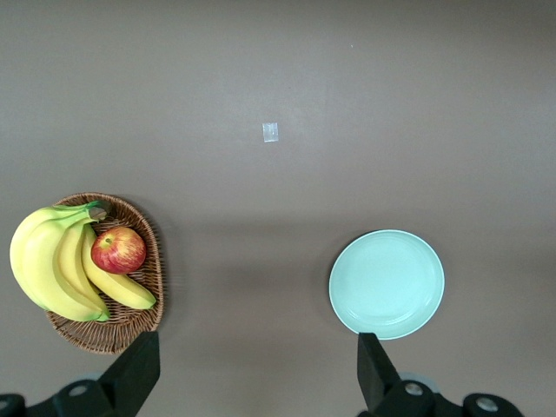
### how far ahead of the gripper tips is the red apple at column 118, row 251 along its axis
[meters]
0.343

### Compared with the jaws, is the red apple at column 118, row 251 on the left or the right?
left

